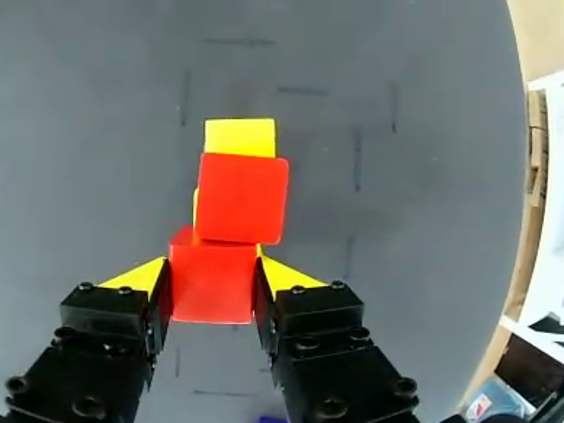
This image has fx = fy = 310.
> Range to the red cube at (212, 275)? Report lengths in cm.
10.1 cm.
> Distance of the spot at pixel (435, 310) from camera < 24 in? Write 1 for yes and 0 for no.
1
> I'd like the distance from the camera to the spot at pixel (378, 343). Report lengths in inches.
10.0 in.
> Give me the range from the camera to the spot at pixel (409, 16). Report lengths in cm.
21.3 cm.
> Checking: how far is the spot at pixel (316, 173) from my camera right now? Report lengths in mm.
222 mm.
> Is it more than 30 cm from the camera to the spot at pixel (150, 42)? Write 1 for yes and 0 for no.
0
